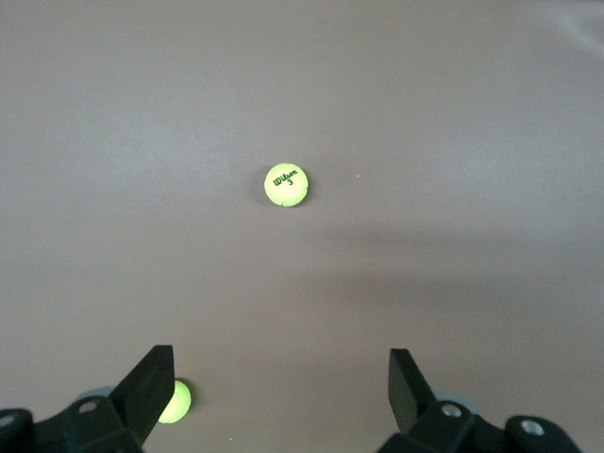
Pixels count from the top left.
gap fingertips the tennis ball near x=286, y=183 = 42.2cm.
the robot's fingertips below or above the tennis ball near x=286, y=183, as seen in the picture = Below.
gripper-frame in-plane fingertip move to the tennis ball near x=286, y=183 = Left by 1.9cm and up by 9.9cm.
